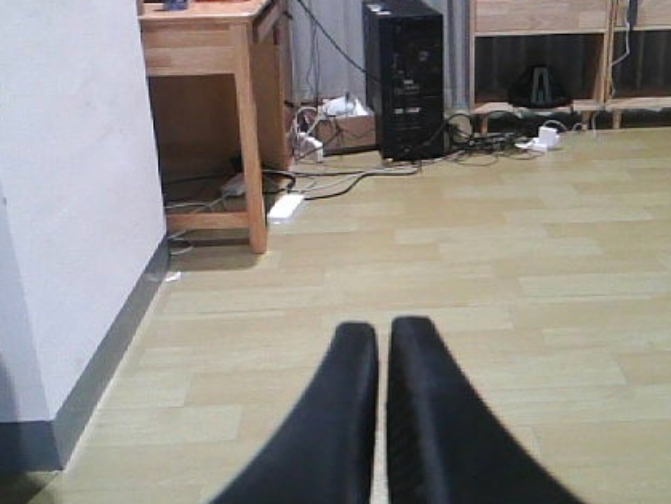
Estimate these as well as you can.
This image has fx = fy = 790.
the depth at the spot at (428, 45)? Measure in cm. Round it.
297
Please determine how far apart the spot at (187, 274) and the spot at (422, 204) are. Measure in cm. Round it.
86
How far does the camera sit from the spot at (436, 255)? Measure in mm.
2363
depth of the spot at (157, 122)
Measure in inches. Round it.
120
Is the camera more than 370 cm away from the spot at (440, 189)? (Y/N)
N
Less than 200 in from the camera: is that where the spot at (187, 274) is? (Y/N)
Y
